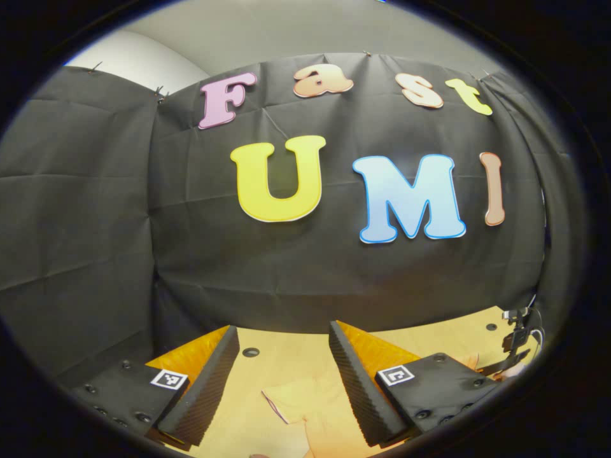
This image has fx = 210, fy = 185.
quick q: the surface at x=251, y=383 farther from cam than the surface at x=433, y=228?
No.
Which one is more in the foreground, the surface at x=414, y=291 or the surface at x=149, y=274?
The surface at x=414, y=291.
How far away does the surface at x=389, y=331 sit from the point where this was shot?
63.3 cm.
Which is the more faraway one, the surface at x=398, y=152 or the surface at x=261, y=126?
The surface at x=261, y=126.
